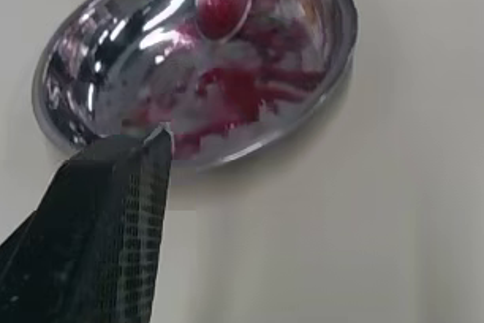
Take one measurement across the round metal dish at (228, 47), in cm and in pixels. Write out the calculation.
True size ≈ 13.5 cm
Endpoints: (38, 119), (352, 2)
Apparent size = √((352 − 38)² + (119 − 2)²) = 335 px
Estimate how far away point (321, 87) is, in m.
0.237
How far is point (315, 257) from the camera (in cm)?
21.0
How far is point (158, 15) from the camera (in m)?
0.299
